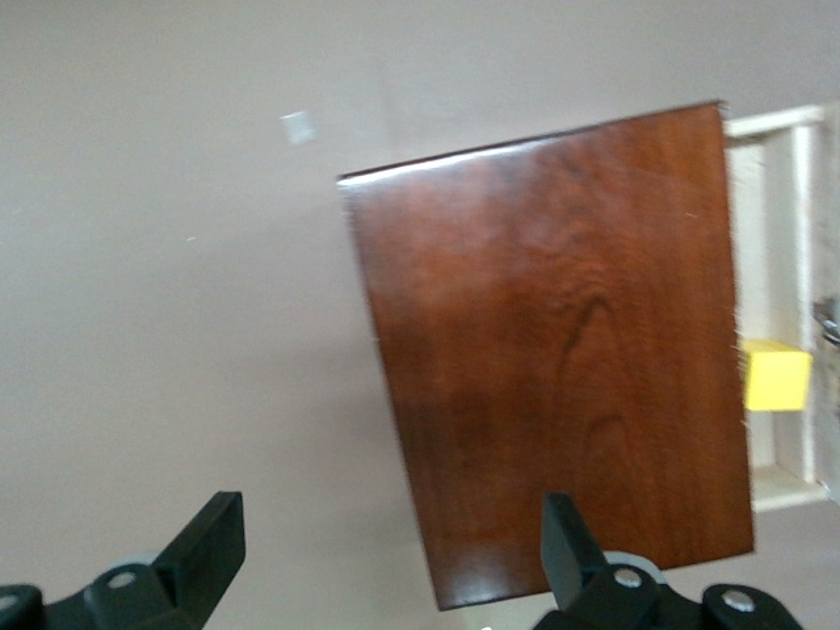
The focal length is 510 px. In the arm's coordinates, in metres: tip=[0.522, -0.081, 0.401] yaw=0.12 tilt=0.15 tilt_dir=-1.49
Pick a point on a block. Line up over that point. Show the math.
Block: at (775, 376)
Spot straight below the gripper: (410, 344)
Error right in the image ≈ 0.295 m
Error up in the image ≈ -0.047 m
Image right, in the arm's axes = (cos(yaw), sin(yaw)) = (cos(0.12), sin(0.12)) = (0.993, 0.120)
Image up, in the arm's axes = (-sin(yaw), cos(yaw)) = (-0.120, 0.993)
Move = error right × image right + error up × image up = 0.295 × (0.993, 0.120) + (-0.047) × (-0.120, 0.993) = (0.299, -0.011) m
Goal = tip + move = (0.522, -0.081) + (0.299, -0.011) = (0.821, -0.092) m
Distance to move = √(0.299² + (-0.011)²) = 0.299 m
Lined up before moving (within 0.02 m)? 0.299 ≥ 0.02, so no
